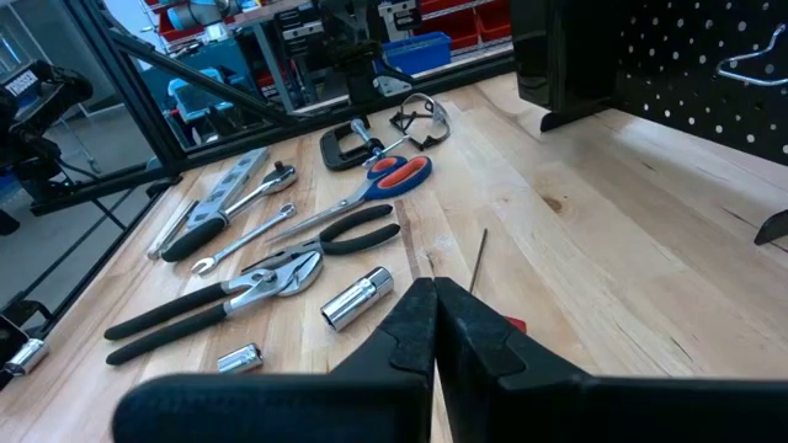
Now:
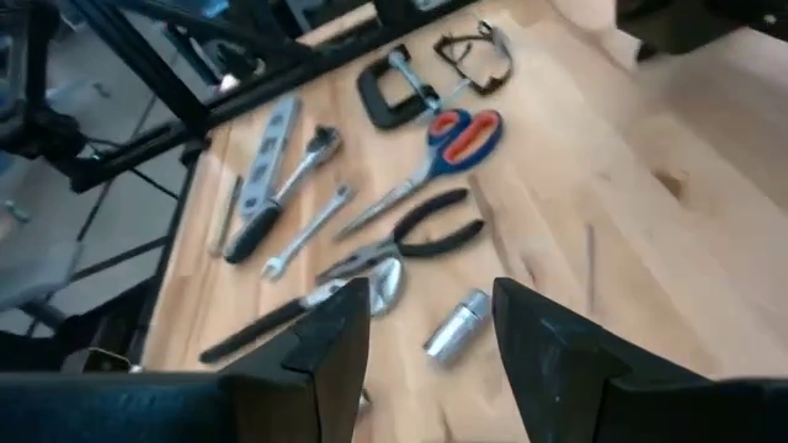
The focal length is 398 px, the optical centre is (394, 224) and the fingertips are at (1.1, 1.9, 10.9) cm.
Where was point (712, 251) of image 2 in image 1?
[576, 245]
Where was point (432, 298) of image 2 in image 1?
[343, 282]
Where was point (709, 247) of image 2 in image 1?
[575, 243]
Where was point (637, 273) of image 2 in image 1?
[516, 261]
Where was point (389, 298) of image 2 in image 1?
[303, 280]
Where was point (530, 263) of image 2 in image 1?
[432, 256]
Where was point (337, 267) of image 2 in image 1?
[264, 261]
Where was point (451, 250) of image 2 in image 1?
[368, 248]
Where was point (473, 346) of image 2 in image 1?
[365, 316]
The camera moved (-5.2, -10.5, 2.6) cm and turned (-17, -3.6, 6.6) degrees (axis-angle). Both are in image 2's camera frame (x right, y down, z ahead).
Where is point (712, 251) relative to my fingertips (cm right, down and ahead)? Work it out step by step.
Same point in image 1: (576, 245)
Lens distortion: small
Without the rotation = (576, 245) rotated by (17, 3.6, -6.6) degrees = (609, 99)
Shift in y = 99 - 251 = -152 px
Pixels from centre = 99 - 224 = -125 px
Depth = (focal length * move down - pixels from centre * move ahead) / shift = (398 * (-10.5) - (-125) * 2.6) / (-152) = (-4179 - (-325)) / (-152) = -3854 / (-152) = 25.4 cm
Right of the camera ~ 20.5 cm
Down from the camera ~ 1.8 cm
Offset = (right, down, depth) - fingertips = (20.5, 1.8, 25.4) - (1.1, 1.9, 10.9) = (19.4, -0.1, 14.5) cm
Between the fingers? no
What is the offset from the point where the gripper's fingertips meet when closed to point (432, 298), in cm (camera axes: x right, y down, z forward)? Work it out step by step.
Same point in image 1: (343, 282)
Lens distortion: small
Without the rotation = (343, 282) rotated by (17, 3.6, -6.6) degrees = (369, 167)
Shift in y = 167 - 298 = -131 px
Pixels from centre = 167 - 224 = -57 px
Depth = (focal length * move down - pixels from centre * move ahead) / shift = (398 * (-10.5) - (-57) * 2.6) / (-131) = (-4179 - (-148.2)) / (-131) = -4030.8 / (-131) = 30.8 cm
Right of the camera = (x - centre x) * depth / focal length = (432 - 394) * 30.8 / 398 = 2.9 cm
Down from the camera = (y - centre y) * depth / focal length = (298 - 224) * 30.8 / 398 = 5.7 cm
Offset = (right, down, depth) - fingertips = (2.9, 5.7, 30.8) - (1.1, 1.9, 10.9) = (1.8, 3.8, 19.9) cm
Between the fingers? no
